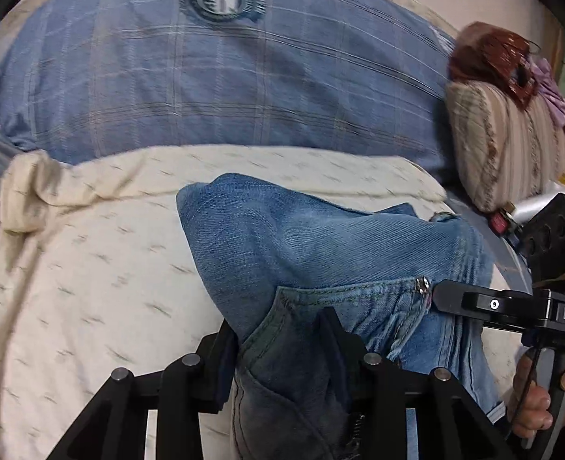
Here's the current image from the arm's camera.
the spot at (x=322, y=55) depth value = 360mm
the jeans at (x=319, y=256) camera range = 114mm
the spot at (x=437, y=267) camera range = 124mm
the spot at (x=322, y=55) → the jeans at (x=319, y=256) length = 422mm
